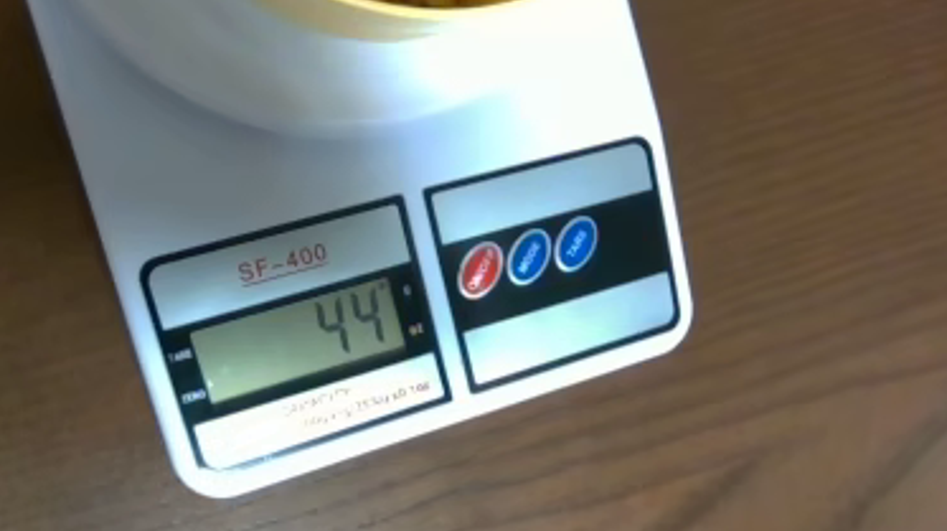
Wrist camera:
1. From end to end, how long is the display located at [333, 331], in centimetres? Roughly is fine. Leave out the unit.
5
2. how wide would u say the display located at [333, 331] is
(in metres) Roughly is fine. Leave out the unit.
0.02
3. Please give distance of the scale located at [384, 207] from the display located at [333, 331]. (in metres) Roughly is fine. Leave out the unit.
0.03
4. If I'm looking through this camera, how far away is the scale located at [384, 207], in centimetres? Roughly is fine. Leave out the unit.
21
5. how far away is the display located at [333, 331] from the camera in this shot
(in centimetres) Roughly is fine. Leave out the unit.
21
